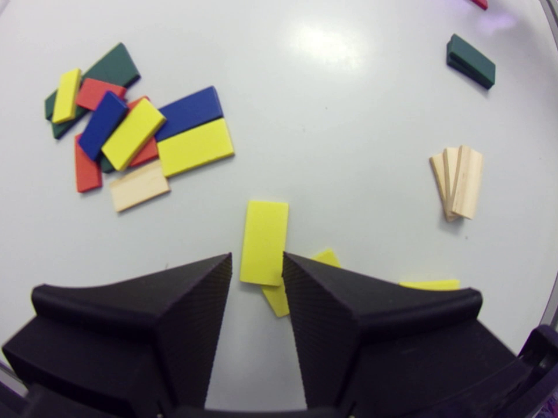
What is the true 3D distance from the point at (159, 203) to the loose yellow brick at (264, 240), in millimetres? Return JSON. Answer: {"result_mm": 65}
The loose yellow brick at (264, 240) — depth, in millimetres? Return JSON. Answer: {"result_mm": 133}
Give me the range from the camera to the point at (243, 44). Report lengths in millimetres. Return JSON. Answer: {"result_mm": 141}
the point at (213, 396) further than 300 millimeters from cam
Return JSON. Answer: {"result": false}
